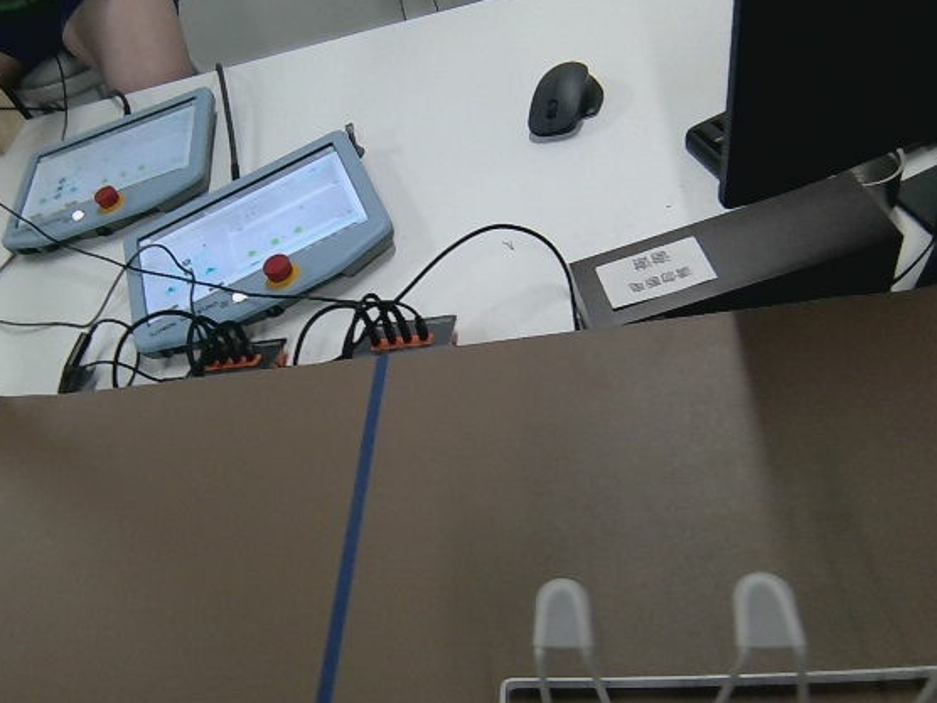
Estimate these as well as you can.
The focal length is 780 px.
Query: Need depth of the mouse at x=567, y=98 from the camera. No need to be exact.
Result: Looks like 83cm.
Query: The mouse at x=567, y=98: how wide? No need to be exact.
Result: 8cm wide.
